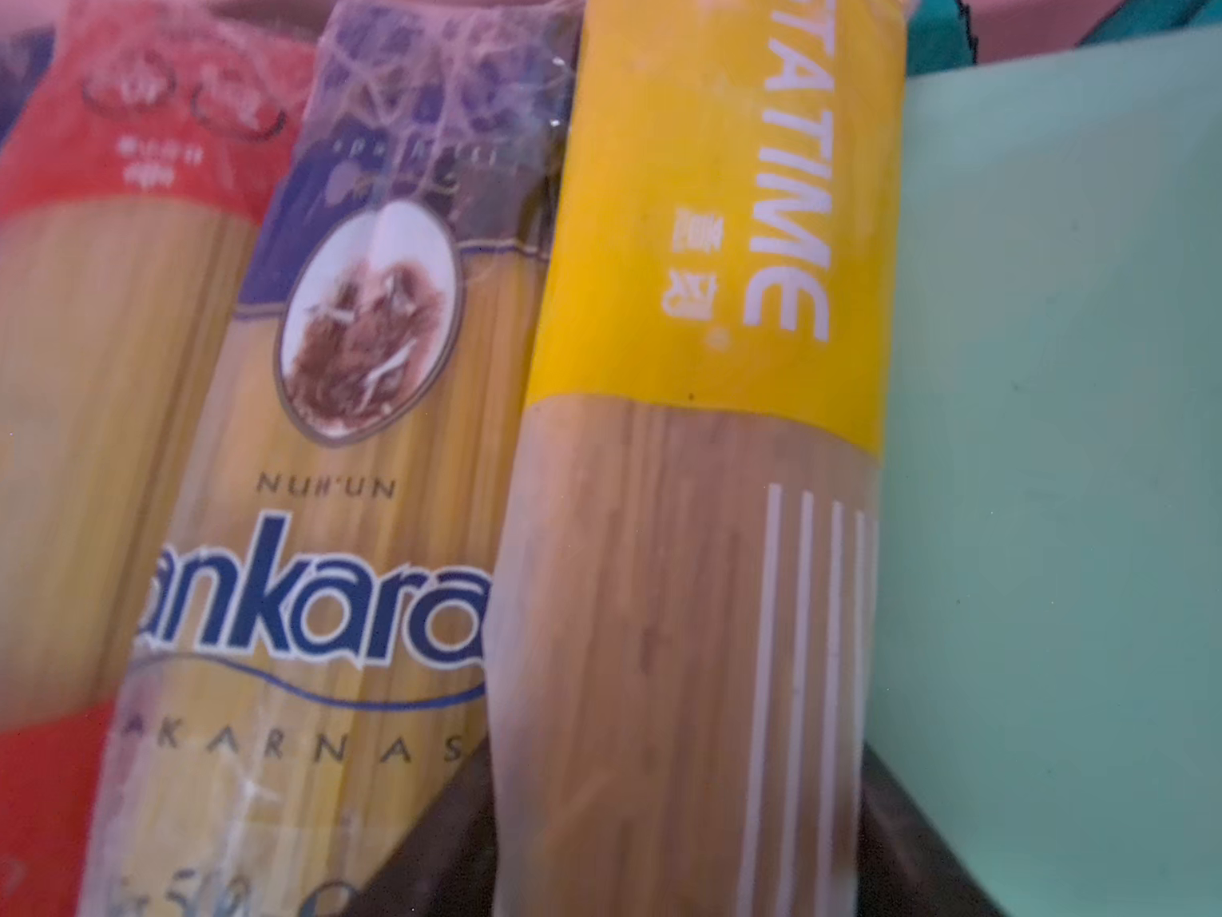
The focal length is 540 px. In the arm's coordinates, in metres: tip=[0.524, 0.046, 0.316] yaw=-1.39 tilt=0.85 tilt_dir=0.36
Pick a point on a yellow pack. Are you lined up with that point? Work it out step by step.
Yellow pack: pixel (703, 456)
Where the gripper would land if lowered straight down: (660, 761)
Gap right in the image ≈ 0.014 m
Gap up in the image ≈ 0.041 m
Image right, in the arm's axes = (cos(yaw), sin(yaw)) = (cos(-1.39), sin(-1.39)) = (0.180, -0.984)
Image up, in the arm's axes = (-sin(yaw), cos(yaw)) = (0.984, 0.180)
Move = gap right × image right + gap up × image up = 0.014 × (0.180, -0.984) + 0.041 × (0.984, 0.180) = (0.043, -0.006) m
Target = tip + move = (0.524, 0.046) + (0.043, -0.006) = (0.567, 0.040) m
Length of the move = √(0.043² + (-0.006)²) = 0.043 m
Lined up (within 0.02 m)? 0.043 ≥ 0.02, so no
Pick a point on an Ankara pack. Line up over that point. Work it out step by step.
Ankara pack: pixel (338, 540)
Where the gripper would land if lowered straight down: (660, 761)
Gap right in the image ≈ -0.056 m
Gap up in the image ≈ 0.036 m
Image right, in the arm's axes = (cos(yaw), sin(yaw)) = (cos(-1.39), sin(-1.39)) = (0.180, -0.984)
Image up, in the arm's axes = (-sin(yaw), cos(yaw)) = (0.984, 0.180)
Move = gap right × image right + gap up × image up = -0.056 × (0.180, -0.984) + 0.036 × (0.984, 0.180) = (0.025, 0.062) m
Target = tip + move = (0.524, 0.046) + (0.025, 0.062) = (0.549, 0.108) m
Length of the move = √(0.025² + 0.062²) = 0.067 m
Lined up before the move (within 0.02 m)? 0.067 ≥ 0.02, so no
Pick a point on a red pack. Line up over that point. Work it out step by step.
Red pack: pixel (56, 356)
Where the gripper would land if lowered straight down: (660, 761)
Gap right in the image ≈ -0.126 m
Gap up in the image ≈ 0.075 m
Image right, in the arm's axes = (cos(yaw), sin(yaw)) = (cos(-1.39), sin(-1.39)) = (0.180, -0.984)
Image up, in the arm's axes = (-sin(yaw), cos(yaw)) = (0.984, 0.180)
Move = gap right × image right + gap up × image up = -0.126 × (0.180, -0.984) + 0.075 × (0.984, 0.180) = (0.051, 0.137) m
Target = tip + move = (0.524, 0.046) + (0.051, 0.137) = (0.575, 0.183) m
Length of the move = √(0.051² + 0.137²) = 0.146 m
Lined up before the move (within 0.02 m)? 0.146 ≥ 0.02, so no
